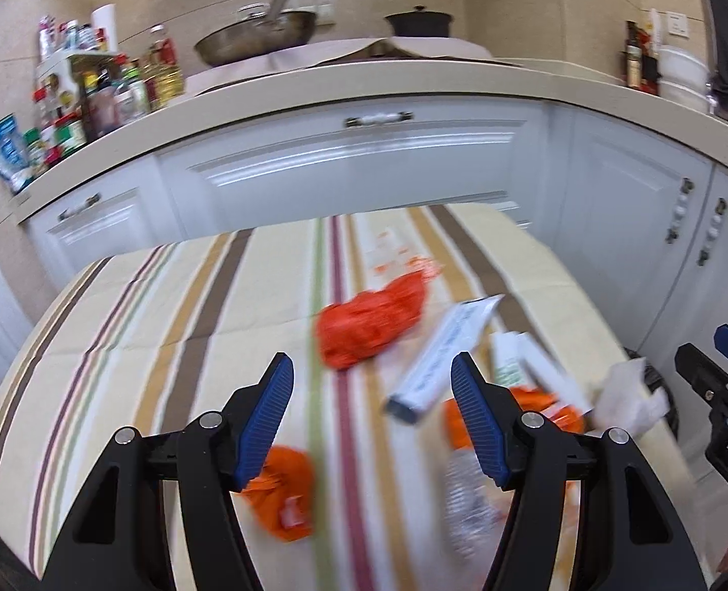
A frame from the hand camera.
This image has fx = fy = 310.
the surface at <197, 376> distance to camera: 240 mm
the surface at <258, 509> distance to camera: 133 mm
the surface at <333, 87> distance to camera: 419 mm
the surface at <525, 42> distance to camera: 591 mm
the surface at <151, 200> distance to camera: 457 mm
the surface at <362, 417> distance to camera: 202 mm
